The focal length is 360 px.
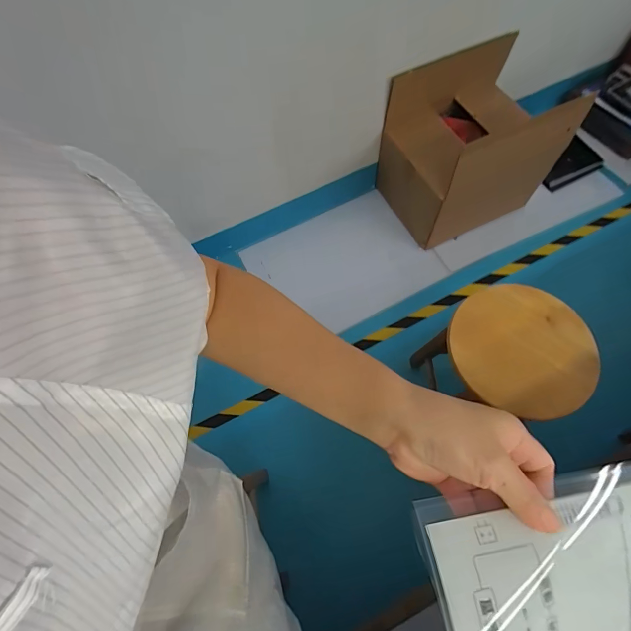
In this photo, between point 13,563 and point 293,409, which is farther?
point 293,409

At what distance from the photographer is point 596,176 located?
1.568 metres

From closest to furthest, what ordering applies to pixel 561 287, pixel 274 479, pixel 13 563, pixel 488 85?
pixel 13 563 → pixel 274 479 → pixel 488 85 → pixel 561 287

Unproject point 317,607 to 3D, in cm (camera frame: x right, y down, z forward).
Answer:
(0.5, 71.8, 88.5)

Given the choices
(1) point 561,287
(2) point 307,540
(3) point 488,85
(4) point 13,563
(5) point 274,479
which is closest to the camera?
(4) point 13,563

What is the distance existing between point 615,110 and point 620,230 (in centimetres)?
51.9

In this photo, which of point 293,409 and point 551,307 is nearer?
point 551,307

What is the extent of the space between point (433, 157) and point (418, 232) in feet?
0.878

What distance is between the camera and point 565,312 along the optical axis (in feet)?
2.530

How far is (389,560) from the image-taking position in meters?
0.900

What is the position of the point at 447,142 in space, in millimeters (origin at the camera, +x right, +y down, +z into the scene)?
(435, -571, 1188)

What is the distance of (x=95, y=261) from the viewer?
155 millimetres

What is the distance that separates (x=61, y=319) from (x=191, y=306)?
0.054 m

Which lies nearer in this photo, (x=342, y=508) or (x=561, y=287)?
(x=342, y=508)

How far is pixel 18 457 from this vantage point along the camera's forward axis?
133mm

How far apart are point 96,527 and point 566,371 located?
2.568ft

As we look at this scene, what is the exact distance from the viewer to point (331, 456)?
42.89 inches

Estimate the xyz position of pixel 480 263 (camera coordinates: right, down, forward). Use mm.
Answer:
(602, -192, 1315)

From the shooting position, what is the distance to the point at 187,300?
0.591ft

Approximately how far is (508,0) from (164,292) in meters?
1.679

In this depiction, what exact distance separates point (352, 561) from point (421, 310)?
0.804 meters

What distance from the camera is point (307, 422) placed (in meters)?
1.145

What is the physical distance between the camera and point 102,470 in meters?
0.159
